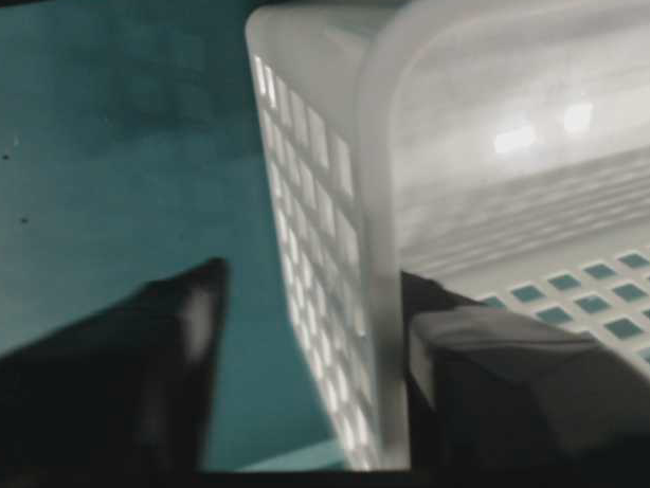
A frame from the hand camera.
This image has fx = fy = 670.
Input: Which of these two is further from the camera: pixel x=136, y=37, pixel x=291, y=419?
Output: Pixel x=291, y=419
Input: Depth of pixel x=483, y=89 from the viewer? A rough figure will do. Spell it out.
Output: Two hundred forty millimetres
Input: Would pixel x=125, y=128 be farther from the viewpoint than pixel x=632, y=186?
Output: No
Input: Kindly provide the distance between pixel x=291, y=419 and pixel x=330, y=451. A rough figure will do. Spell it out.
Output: Twenty-six millimetres
